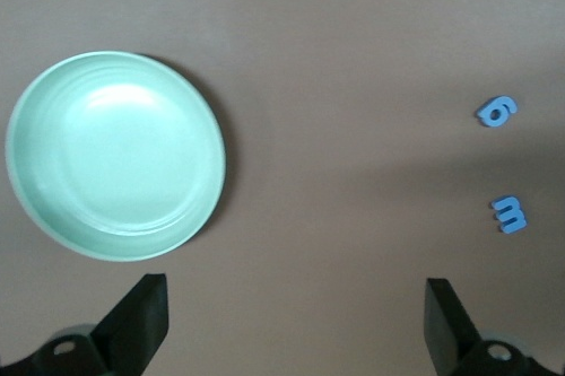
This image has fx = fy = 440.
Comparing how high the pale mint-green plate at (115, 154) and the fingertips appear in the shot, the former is higher.
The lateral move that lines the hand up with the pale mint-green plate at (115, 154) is 19.3 cm left.
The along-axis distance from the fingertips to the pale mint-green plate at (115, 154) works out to 26.2 cm.
